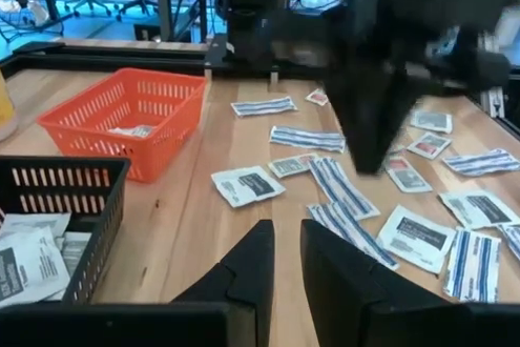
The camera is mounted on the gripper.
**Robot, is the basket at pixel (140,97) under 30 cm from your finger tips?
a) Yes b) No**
b

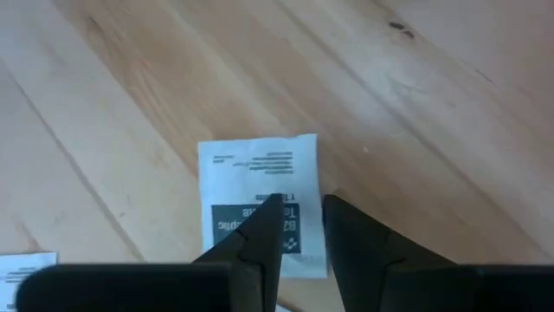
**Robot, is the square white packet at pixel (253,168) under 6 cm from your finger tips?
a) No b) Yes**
b

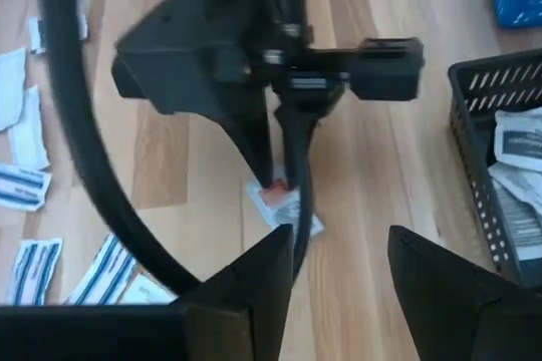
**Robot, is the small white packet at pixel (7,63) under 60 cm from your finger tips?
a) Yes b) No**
a

